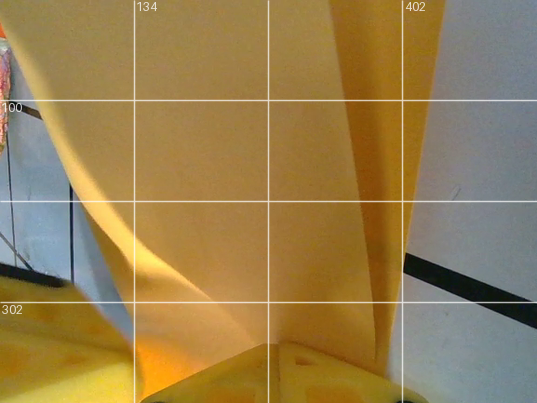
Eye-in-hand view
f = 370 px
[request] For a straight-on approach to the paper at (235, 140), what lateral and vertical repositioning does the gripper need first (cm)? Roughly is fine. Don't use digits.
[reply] one centimetre to the left and five centimetres up
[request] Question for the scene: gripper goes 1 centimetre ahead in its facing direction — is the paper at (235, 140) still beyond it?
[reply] yes
